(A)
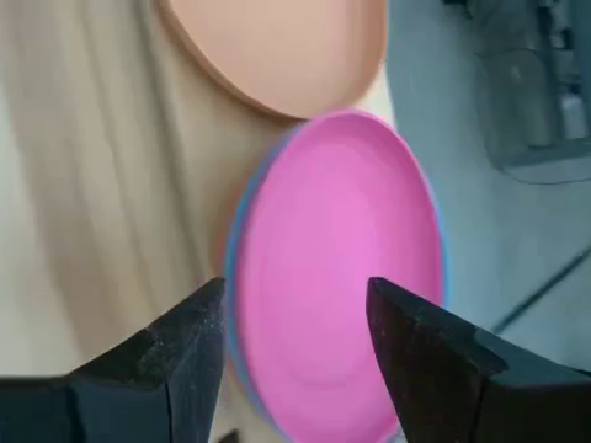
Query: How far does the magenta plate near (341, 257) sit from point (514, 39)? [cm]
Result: 269 centimetres
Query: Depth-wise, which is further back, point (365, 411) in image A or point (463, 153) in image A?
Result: point (463, 153) in image A
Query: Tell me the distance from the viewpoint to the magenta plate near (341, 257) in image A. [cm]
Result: 25 centimetres
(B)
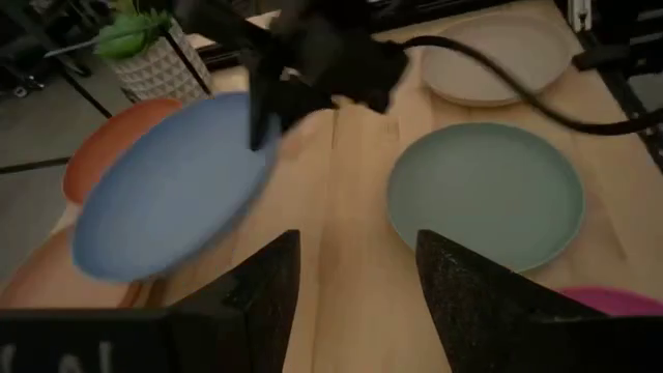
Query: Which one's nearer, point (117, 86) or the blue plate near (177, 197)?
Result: the blue plate near (177, 197)
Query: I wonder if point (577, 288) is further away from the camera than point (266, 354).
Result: yes
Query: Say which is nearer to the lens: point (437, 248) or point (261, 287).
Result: point (261, 287)
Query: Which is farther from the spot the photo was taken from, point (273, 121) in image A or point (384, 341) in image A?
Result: point (273, 121) in image A
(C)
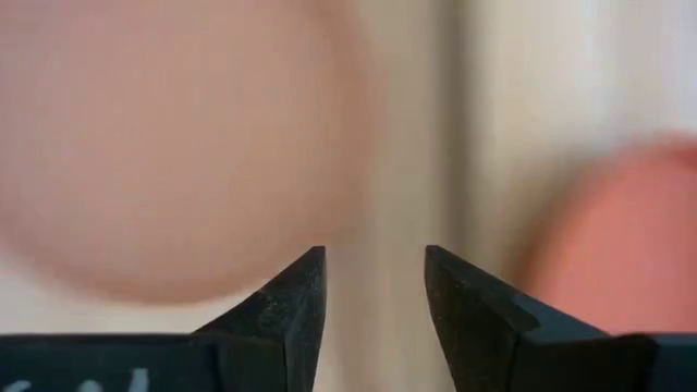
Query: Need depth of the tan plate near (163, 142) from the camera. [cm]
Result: 17 centimetres
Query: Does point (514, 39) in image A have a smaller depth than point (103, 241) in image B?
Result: no
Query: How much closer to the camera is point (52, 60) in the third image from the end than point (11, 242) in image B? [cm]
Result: 175 centimetres
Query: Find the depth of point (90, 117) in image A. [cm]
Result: 22 centimetres
